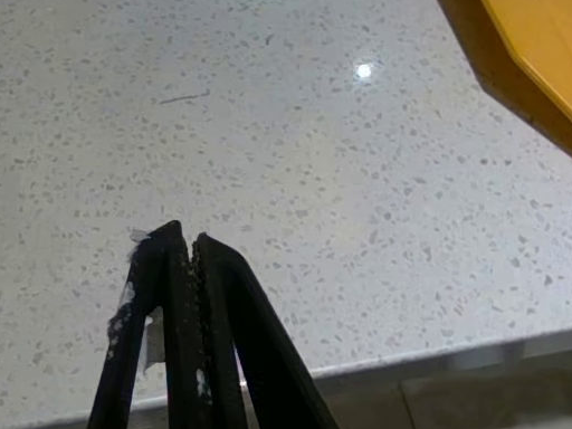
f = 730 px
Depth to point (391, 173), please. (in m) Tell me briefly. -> Somewhere near 0.378 m.
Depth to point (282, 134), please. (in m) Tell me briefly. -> Somewhere near 0.380 m.
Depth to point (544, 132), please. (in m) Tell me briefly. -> Somewhere near 0.407 m.
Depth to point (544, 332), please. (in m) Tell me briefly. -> Somewhere near 0.350 m.
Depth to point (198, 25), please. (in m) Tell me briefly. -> Somewhere near 0.410 m.
